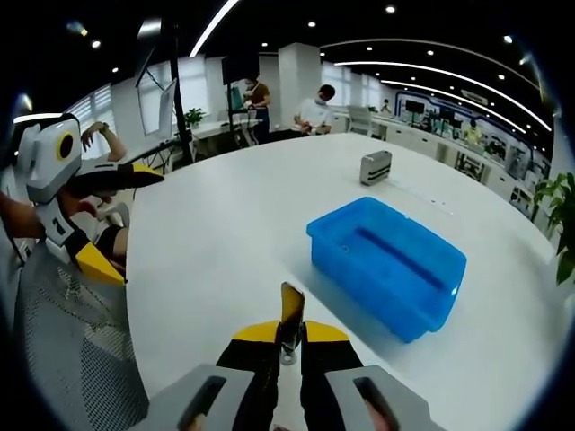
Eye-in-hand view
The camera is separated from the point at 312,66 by 262 centimeters.
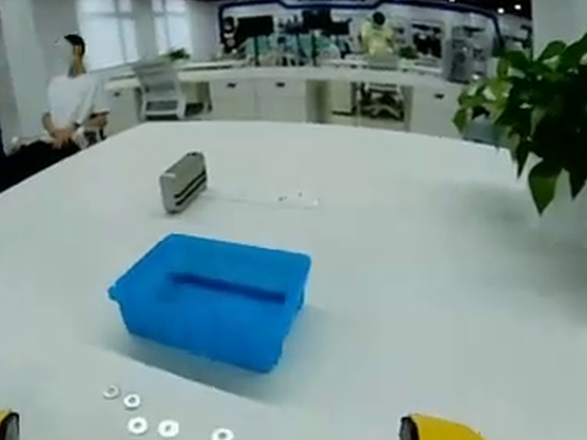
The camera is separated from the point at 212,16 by 527 centimeters.
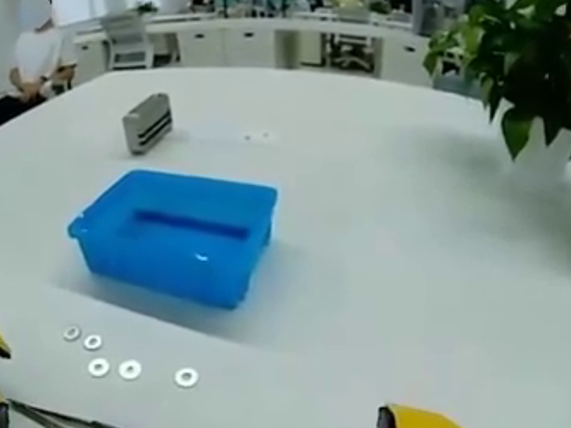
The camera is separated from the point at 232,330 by 27 centimeters.
